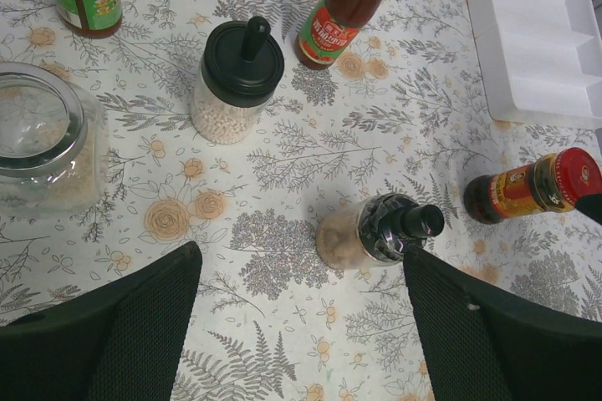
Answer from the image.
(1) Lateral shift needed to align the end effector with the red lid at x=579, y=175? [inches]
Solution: The side-to-side move that centers the gripper on the red lid at x=579, y=175 is 11.0 in right.
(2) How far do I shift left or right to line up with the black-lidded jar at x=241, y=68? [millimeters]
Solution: The TCP must translate sideways to align with the black-lidded jar at x=241, y=68, by 48 mm left.
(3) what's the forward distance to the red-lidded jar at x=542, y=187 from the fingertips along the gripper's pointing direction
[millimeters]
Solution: The fingertips would come level with the red-lidded jar at x=542, y=187 after a forward move of 177 mm.
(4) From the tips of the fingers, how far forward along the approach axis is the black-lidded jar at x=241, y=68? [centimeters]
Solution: Moving straight along its axis, the tool tip reaches the level of the black-lidded jar at x=241, y=68 after 16.8 cm.
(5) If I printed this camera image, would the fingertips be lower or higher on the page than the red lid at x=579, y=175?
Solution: The fingertips are lower in the camera image.
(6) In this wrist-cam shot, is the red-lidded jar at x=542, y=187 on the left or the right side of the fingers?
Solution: In the photo, the red-lidded jar at x=542, y=187 is found to the right of the gripper.
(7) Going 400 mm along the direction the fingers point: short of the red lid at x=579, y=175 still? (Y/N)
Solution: N
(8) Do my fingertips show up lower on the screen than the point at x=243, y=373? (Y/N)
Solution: N.
